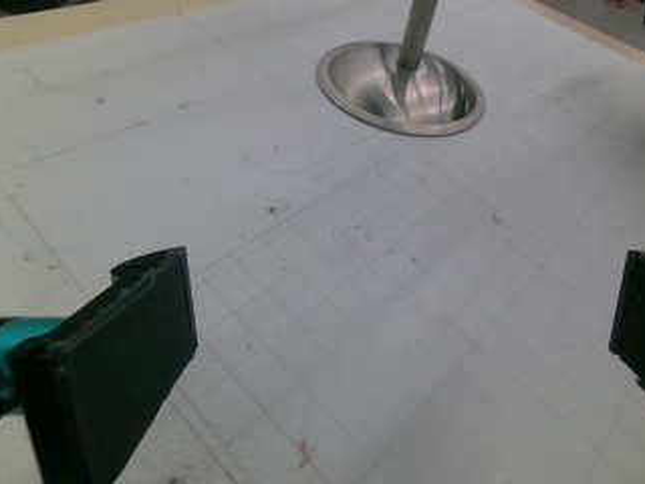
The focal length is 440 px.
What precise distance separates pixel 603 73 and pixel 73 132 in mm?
508

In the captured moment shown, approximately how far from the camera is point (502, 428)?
0.195 meters

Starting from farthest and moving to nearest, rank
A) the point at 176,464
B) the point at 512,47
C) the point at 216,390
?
the point at 512,47
the point at 216,390
the point at 176,464

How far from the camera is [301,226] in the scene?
261 millimetres

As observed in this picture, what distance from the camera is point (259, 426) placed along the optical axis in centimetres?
18.7

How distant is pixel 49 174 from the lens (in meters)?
0.265

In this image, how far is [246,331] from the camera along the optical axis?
214 mm

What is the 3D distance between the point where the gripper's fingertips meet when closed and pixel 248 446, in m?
0.114

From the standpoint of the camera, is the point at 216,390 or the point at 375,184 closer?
the point at 216,390

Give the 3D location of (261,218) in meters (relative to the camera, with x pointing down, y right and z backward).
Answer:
(-0.014, -0.036, -0.262)

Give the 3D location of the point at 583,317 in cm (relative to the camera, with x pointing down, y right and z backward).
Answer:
(4.4, 15.1, -24.0)

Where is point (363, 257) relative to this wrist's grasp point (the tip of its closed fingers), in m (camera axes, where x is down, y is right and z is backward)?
(0.001, 0.005, -0.139)

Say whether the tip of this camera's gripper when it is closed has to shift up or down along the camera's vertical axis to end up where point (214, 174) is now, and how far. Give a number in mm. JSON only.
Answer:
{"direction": "up", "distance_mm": 50}

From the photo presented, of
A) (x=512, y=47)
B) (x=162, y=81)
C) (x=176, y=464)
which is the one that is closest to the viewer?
(x=176, y=464)

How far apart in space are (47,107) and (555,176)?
0.363 metres

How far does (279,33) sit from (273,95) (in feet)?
0.344

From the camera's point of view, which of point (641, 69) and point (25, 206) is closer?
point (25, 206)

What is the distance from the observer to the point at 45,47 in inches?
13.73

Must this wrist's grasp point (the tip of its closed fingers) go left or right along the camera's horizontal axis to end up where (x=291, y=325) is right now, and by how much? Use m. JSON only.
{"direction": "left", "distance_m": 0.034}

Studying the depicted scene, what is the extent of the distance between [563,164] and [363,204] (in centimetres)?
17.9

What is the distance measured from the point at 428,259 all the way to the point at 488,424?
96 mm

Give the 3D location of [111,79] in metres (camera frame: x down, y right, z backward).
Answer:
(-0.119, -0.153, -0.332)

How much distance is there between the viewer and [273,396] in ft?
0.641

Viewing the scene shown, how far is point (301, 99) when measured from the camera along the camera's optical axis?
346 millimetres

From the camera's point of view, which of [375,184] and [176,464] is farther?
[375,184]

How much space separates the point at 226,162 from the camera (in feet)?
0.951

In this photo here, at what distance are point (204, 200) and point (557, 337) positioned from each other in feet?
0.708
